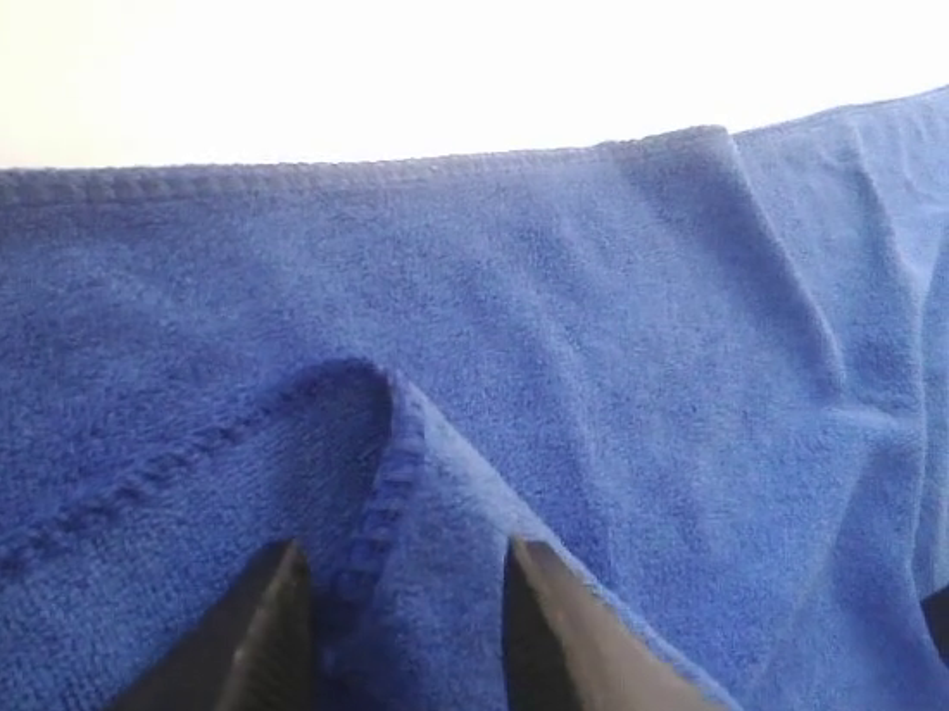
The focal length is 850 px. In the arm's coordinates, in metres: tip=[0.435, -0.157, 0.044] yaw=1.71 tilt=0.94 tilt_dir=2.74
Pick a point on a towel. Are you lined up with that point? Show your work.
Towel: at (414, 520)
Going straight down, the gripper lands at: (380, 607)
Gap right in the image ~ 0.004 m
Gap up in the image ~ 0.013 m
Image right, in the arm's axes = (cos(yaw), sin(yaw)) = (cos(1.71), sin(1.71)) = (-0.139, 0.990)
Image up, in the arm's axes = (-sin(yaw), cos(yaw)) = (-0.990, -0.139)
Move = gap right * image right + gap up * image up = 0.004 * (-0.139, 0.990) + 0.013 * (-0.990, -0.139) = (-0.013, 0.002) m
Goal = tip + move = (0.435, -0.157) + (-0.013, 0.002) = (0.422, -0.155) m
Length of the move = sqrt((-0.013)**2 + 0.002**2) = 0.013 m
Lined up (within 0.02 m)? 0.013 < 0.02, so yes
